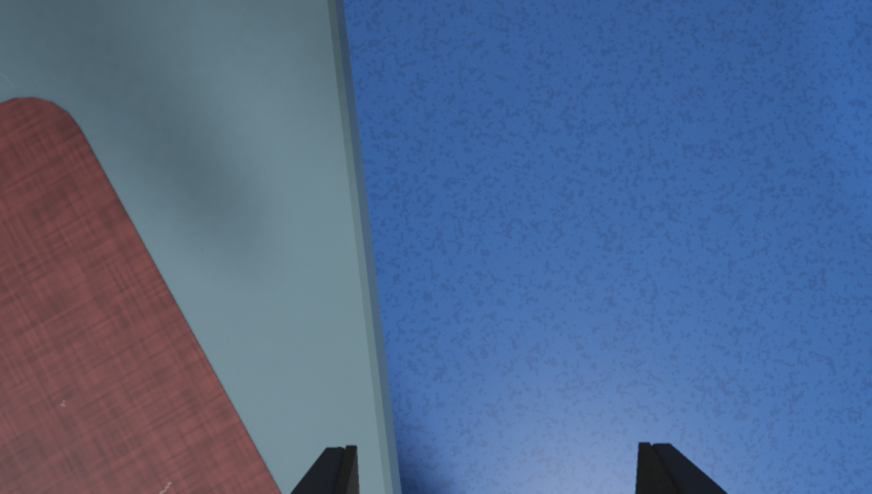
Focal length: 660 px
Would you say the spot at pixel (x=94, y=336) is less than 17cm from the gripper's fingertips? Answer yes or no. yes
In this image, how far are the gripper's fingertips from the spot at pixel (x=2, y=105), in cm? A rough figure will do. 17cm
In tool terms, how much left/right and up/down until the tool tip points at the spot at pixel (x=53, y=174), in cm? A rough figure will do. left: 12cm / up: 5cm
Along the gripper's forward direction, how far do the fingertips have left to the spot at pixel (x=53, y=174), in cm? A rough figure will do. 7cm
